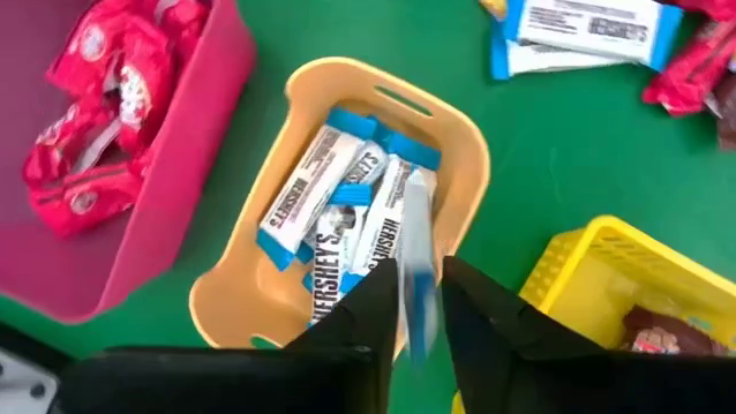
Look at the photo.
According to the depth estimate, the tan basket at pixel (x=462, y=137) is 18.1 cm from the camera.
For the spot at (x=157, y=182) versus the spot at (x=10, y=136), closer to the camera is the spot at (x=157, y=182).
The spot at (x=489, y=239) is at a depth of 22.9 cm.
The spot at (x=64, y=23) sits 23.4 cm from the camera.
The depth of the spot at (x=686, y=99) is 20.4 cm.
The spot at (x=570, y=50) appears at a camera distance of 20.6 cm.
